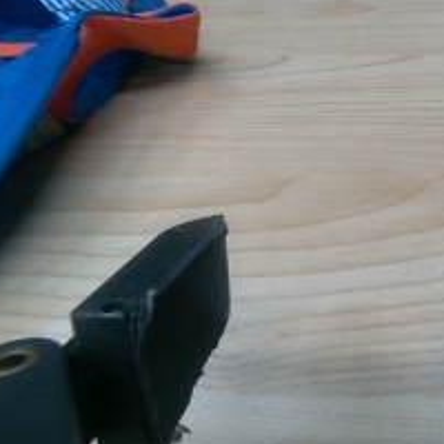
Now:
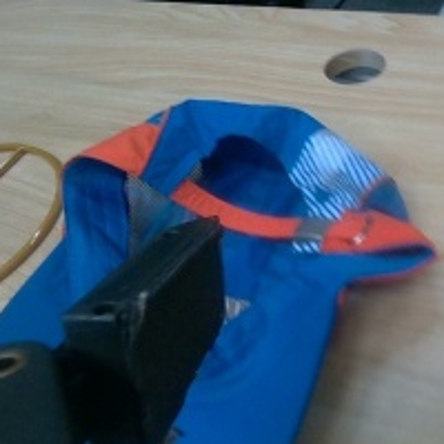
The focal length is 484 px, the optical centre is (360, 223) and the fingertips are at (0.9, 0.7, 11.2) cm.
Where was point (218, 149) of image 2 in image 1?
out of view
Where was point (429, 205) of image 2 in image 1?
[210, 31]
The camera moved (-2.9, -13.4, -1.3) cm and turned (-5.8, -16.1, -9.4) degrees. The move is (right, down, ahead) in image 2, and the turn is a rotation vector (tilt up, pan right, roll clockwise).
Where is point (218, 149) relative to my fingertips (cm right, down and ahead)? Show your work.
In image 1: out of view, so can't triangulate
Depth: about 28.7 cm
Right of the camera = (x - centre x) * depth / focal length = (218 - 360) * 28.7 / 484 = -8.4 cm
Down from the camera = (y - centre y) * depth / focal length = (149 - 223) * 28.7 / 484 = -4.4 cm
Offset = (right, down, depth) - fingertips = (-8.4, -4.4, 28.7) - (0.9, 0.7, 11.2) = (-9.3, -5.1, 17.5) cm
Is that point where the fingertips would close? no
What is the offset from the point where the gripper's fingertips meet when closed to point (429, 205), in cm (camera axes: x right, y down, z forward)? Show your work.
In image 1: (210, 31)
Lens distortion: small
Corrected for the turn = (210, 31) rotated by (5.8, 16.1, 9.4) degrees = (384, -31)
Parallax in y = -31 - 205 = -236 px
Pixels from centre = -31 - 223 = -254 px
Depth = (focal length * move down - pixels from centre * move ahead) / parallax = (484 * (-13.4) - (-254) * (-1.3)) / (-236) = (-6485.6 - 330.2) / (-236) = -6815.8 / (-236) = 28.9 cm
Right of the camera = (x - centre x) * depth / focal length = (429 - 360) * 28.9 / 484 = 4.1 cm
Down from the camera = (y - centre y) * depth / focal length = (205 - 223) * 28.9 / 484 = -1.1 cm
Offset = (right, down, depth) - fingertips = (4.1, -1.1, 28.9) - (0.9, 0.7, 11.2) = (3.2, -1.8, 17.7) cm
Is that point where the fingertips would close? no
